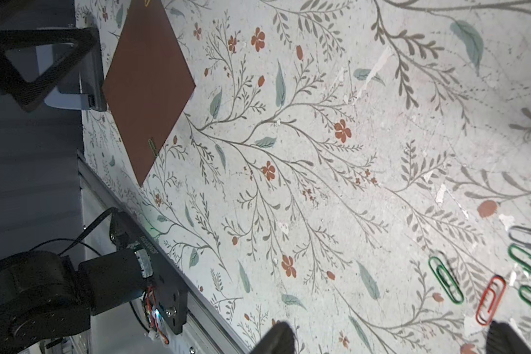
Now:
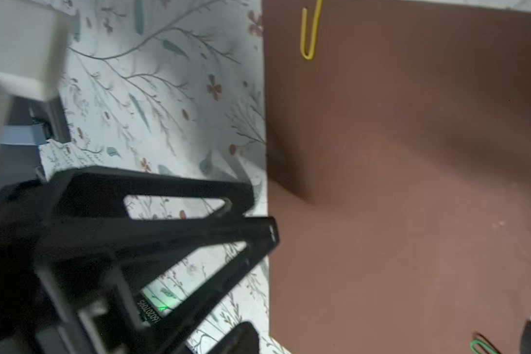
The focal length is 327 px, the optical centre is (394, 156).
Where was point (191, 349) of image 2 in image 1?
[175, 266]
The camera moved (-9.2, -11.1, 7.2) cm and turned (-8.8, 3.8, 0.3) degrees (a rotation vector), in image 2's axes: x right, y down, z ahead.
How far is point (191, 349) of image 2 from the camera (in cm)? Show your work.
Match in image 1: (175, 266)
Lens distortion: small, but non-square pixels can throw off triangulation
Depth ≈ 31.9 cm
